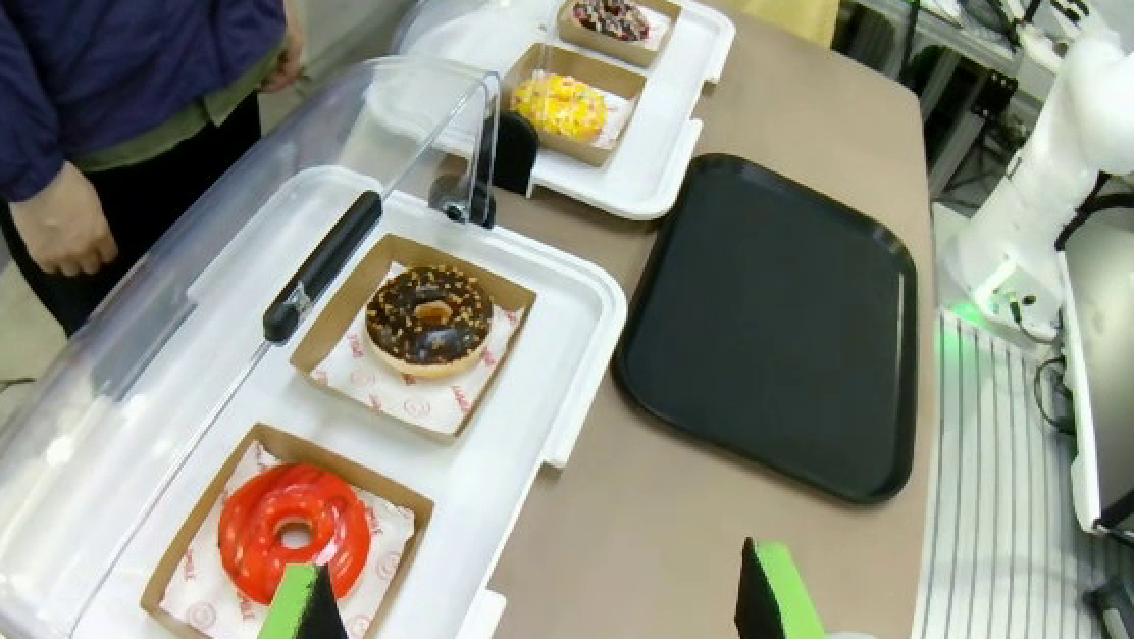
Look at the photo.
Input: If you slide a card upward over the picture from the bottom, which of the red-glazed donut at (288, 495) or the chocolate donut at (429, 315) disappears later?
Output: The chocolate donut.
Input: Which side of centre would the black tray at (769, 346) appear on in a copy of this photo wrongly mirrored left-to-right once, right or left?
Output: Left.
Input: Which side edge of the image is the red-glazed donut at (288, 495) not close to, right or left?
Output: Right.
